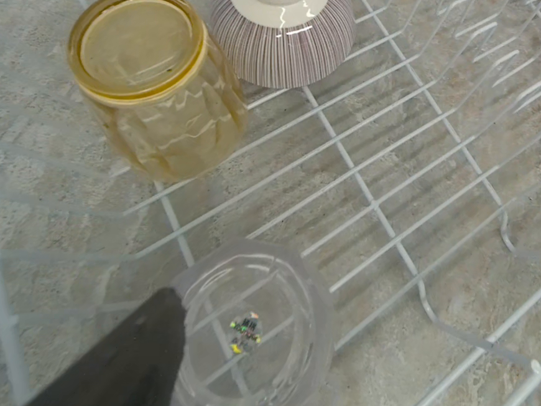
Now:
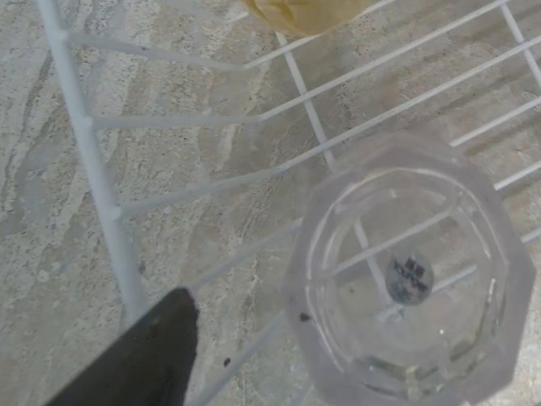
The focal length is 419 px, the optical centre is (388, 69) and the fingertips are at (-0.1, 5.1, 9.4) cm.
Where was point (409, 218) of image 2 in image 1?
[240, 286]
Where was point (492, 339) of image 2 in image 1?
[302, 371]
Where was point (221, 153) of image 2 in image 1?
[94, 300]
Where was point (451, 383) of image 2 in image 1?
out of view
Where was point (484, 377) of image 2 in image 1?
[298, 397]
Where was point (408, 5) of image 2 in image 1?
[269, 148]
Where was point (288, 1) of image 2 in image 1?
[165, 153]
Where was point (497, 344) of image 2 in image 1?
[305, 374]
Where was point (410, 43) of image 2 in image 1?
[268, 177]
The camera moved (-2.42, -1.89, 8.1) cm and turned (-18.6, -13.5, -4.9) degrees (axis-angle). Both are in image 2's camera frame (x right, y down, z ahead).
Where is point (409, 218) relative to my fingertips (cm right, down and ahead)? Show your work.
Same point in image 1: (240, 286)
Lens distortion: small, but non-square pixels can throw off triangulation
Depth ≈ 11.7 cm
Right of the camera ≈ 0.6 cm
Down from the camera ≈ 3.9 cm
From the fingertips = (right, down, depth) - fingertips = (0.6, 3.9, 11.7) - (-0.1, 5.1, 9.4) = (0.7, -1.2, 2.3) cm
Between the fingers? no
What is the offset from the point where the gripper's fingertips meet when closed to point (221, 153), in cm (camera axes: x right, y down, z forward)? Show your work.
Same point in image 1: (94, 300)
Lens distortion: small, but non-square pixels can throw off triangulation
Depth ≈ 22.8 cm
Right of the camera ≈ -9.0 cm
Down from the camera ≈ 4.3 cm
From the fingertips = (right, down, depth) - fingertips = (-9.0, 4.3, 22.8) - (-0.1, 5.1, 9.4) = (-8.9, -0.8, 13.4) cm
Between the fingers? no
